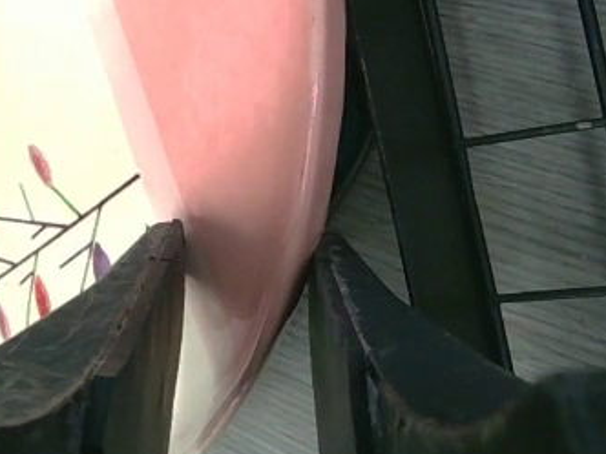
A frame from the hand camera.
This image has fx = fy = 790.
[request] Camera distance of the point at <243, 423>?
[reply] 24.3 centimetres
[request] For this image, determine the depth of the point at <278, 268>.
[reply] 13.8 centimetres
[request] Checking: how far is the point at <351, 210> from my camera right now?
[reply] 22.0 centimetres
